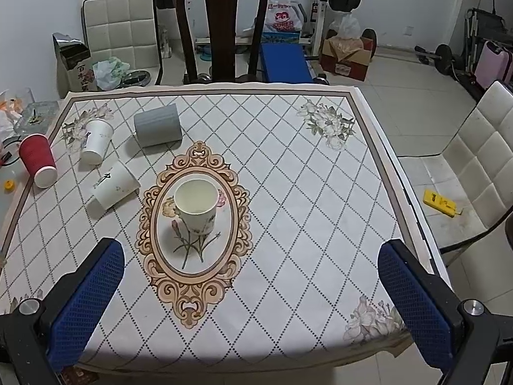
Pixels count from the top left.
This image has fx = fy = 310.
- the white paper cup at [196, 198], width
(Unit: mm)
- About 70 mm.
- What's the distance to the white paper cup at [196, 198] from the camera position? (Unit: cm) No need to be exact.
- Somewhere near 50 cm.
